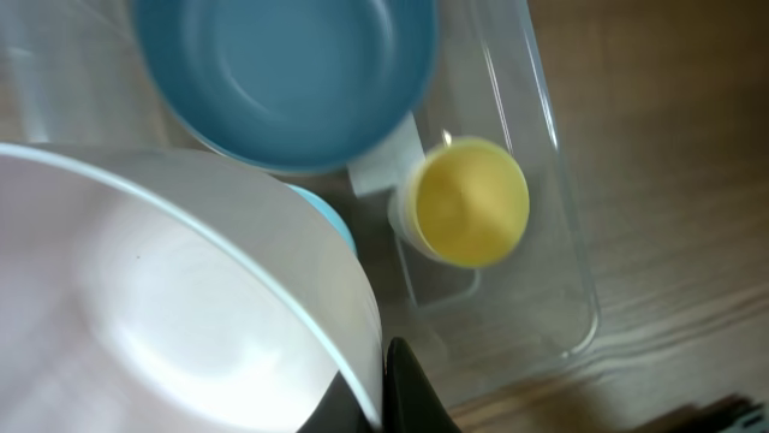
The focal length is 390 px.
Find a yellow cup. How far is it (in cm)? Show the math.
Position in the image: (458, 211)
Opposite edges: (425, 253), (510, 155)
Apparent size = sqrt((510 - 425)^2 + (253 - 155)^2) = 130 px
Real size: about 8.0 cm
Distance = focal length * real size / apparent size = 390 * 8.0 / 130 = 24.0 cm
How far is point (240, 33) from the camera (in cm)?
30.5
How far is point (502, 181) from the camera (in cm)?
24.6
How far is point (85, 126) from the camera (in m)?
0.30
